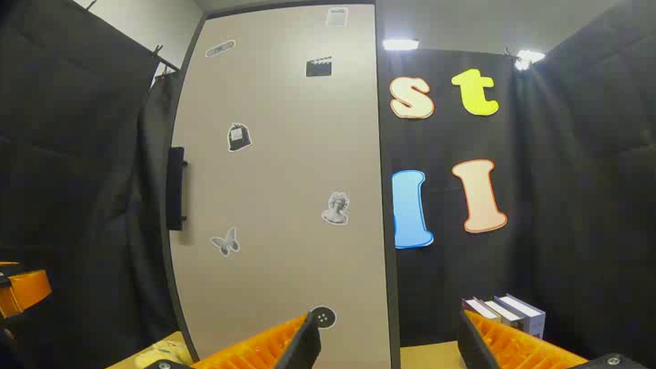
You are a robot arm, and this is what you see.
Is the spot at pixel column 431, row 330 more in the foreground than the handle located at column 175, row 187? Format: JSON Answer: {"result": false}
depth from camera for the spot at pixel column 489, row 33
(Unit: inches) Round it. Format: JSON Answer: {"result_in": 81}
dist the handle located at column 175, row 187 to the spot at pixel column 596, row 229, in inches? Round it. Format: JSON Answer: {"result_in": 35}
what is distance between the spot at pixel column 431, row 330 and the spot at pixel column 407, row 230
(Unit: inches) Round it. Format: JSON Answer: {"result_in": 22}
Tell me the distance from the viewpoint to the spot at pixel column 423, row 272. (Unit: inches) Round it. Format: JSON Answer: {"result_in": 43}
